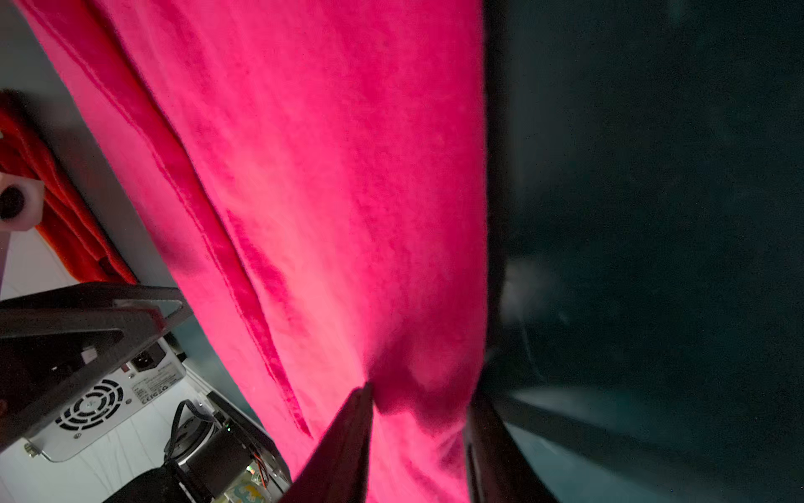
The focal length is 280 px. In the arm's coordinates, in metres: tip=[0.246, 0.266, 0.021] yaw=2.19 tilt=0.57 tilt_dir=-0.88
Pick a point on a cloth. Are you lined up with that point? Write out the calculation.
Cloth: pixel (325, 217)
Spot straight below the gripper: (407, 407)
Gap right in the image: about -0.028 m
Gap up in the image: about 0.059 m
Image right, in the arm's axes = (cos(yaw), sin(yaw)) = (cos(2.19), sin(2.19)) = (-0.580, 0.814)
Image up, in the arm's axes = (-sin(yaw), cos(yaw)) = (-0.814, -0.580)
Move = gap right * image right + gap up * image up = -0.028 * (-0.580, 0.814) + 0.059 * (-0.814, -0.580) = (-0.032, -0.057) m
Target = tip + move = (0.246, 0.266) + (-0.032, -0.057) = (0.214, 0.209) m
Distance to move = sqrt((-0.032)^2 + (-0.057)^2) = 0.065 m
Lined up (within 0.02 m)? 0.065 >= 0.02, so no
